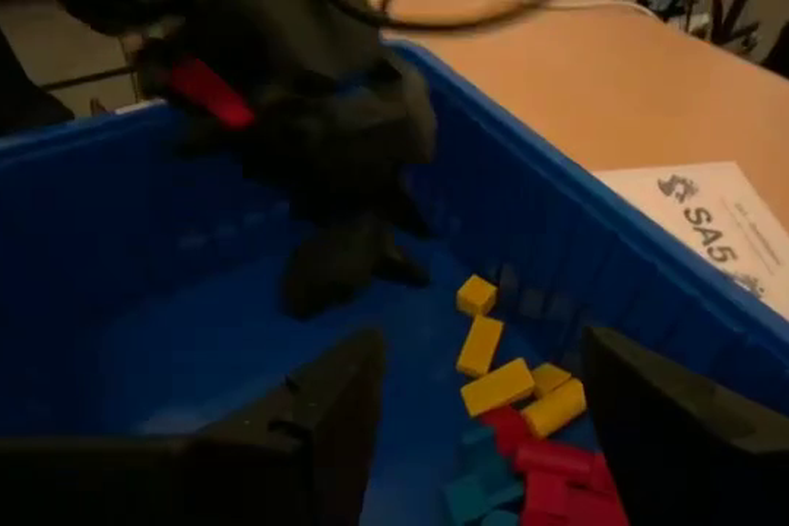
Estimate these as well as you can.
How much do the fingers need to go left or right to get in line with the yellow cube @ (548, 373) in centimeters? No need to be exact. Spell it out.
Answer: Ten centimetres right.
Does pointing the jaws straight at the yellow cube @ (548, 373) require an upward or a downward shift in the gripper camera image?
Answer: Down.
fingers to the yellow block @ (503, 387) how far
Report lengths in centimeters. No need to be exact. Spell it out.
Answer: Thirty-four centimetres.
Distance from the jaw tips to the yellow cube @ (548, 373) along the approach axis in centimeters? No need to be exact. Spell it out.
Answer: Twenty-nine centimetres.
